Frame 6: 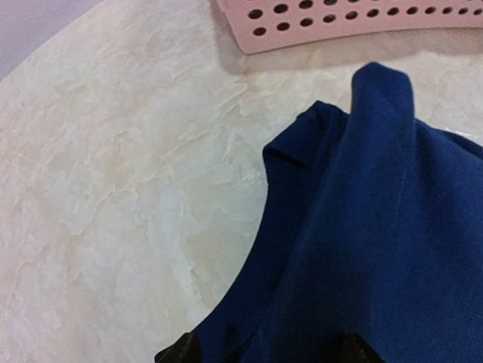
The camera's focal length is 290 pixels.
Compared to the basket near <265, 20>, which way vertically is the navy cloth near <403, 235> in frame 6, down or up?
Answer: Down.
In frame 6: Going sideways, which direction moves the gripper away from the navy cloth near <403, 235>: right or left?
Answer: Left.
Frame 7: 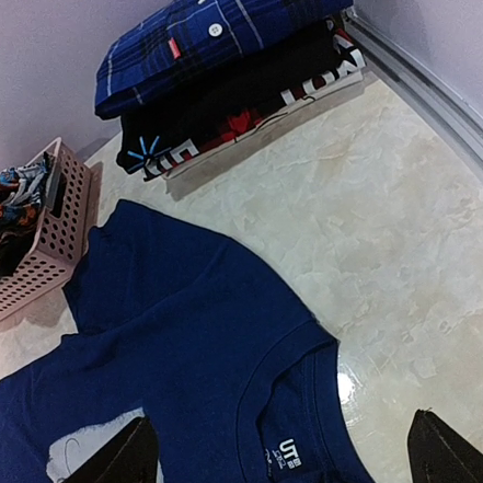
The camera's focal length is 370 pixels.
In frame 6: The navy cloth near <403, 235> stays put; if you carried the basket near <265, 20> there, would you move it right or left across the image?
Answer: Right.
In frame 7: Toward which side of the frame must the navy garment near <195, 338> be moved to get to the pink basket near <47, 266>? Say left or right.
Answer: Left.
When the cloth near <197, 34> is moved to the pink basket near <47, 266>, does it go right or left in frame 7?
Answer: Left.
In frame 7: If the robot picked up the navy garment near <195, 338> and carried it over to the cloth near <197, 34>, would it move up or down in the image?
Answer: Up.
